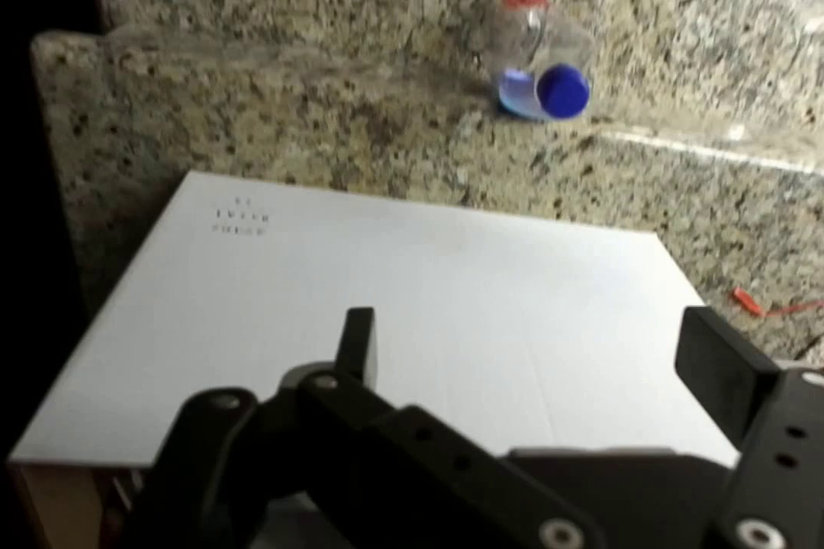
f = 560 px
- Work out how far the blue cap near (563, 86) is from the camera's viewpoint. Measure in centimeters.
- 34.4 cm.
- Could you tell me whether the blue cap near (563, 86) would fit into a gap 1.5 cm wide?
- No.
